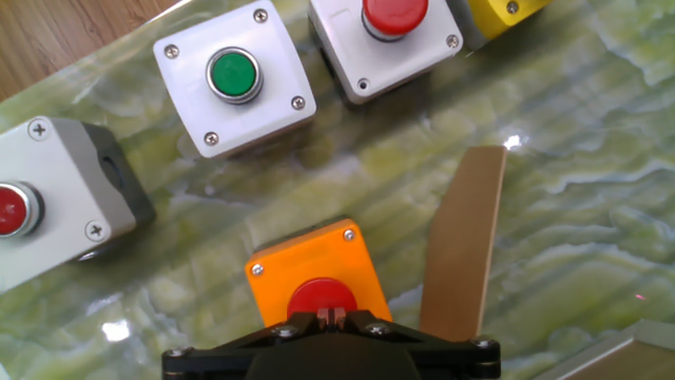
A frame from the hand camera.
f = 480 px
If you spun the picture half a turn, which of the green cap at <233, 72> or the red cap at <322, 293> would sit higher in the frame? The red cap
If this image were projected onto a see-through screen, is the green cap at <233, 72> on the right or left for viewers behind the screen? Right
